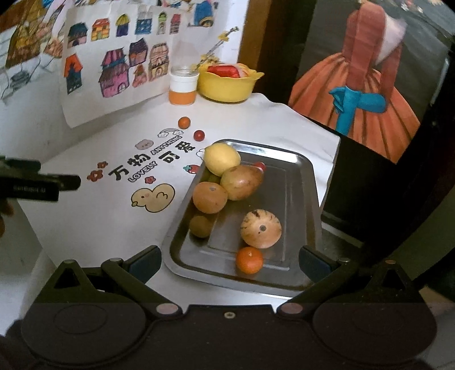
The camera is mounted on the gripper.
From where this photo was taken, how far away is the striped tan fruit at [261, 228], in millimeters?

254 millimeters.

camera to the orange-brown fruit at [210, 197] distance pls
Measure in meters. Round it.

0.29 meters.

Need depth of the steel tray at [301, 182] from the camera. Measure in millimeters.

383 millimeters.

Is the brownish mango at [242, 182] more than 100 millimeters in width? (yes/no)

No.

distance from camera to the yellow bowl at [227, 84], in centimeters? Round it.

53 centimeters.

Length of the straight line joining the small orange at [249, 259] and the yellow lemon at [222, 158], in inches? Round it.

7 inches.

